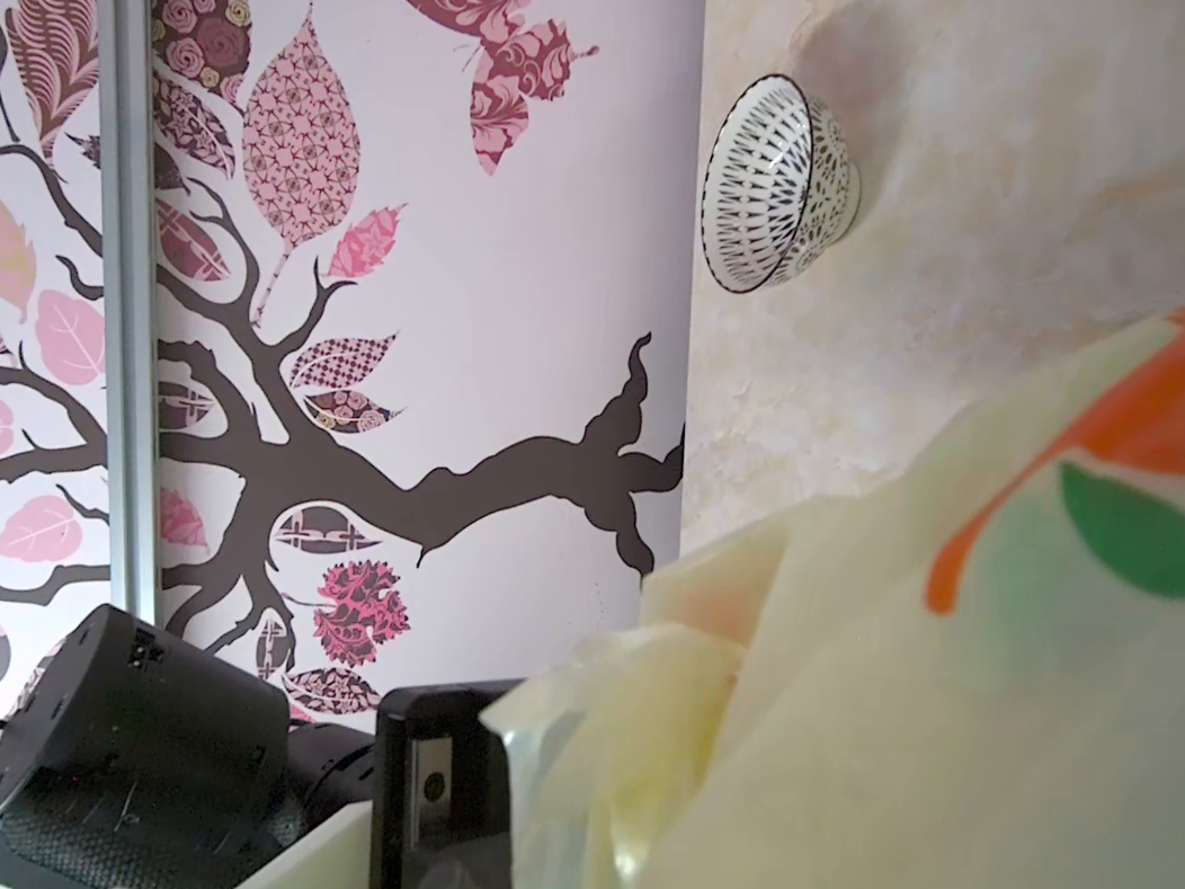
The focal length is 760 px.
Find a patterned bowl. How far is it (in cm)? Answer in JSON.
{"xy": [780, 181], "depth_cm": 48.5}
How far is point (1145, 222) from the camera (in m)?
0.294
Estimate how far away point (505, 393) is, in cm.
66.3
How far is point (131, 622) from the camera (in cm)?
22.0
